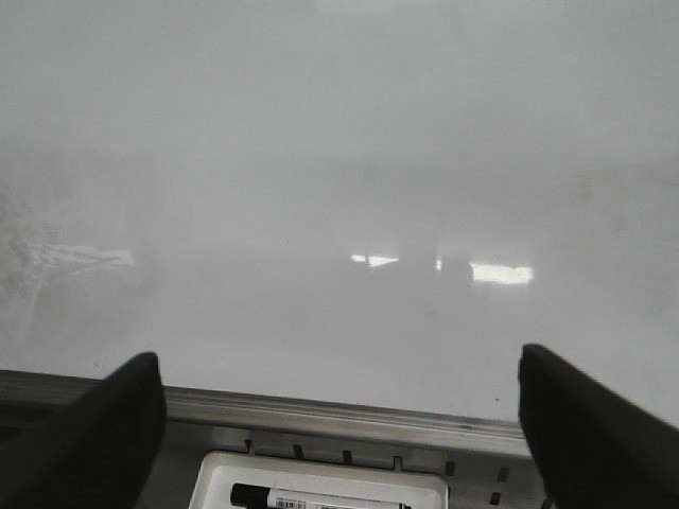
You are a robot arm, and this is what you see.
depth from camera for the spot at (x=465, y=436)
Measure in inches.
Estimated at 11.4 in.
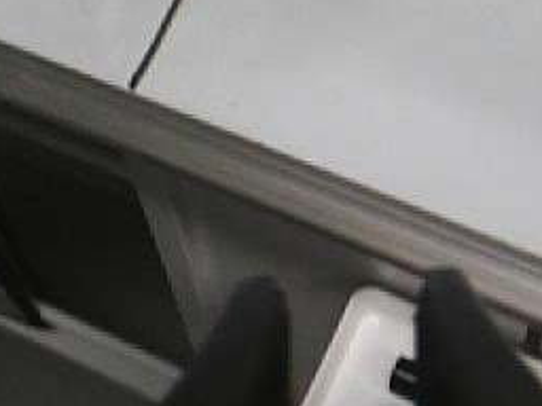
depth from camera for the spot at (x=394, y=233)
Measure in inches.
Estimated at 12.6 in.
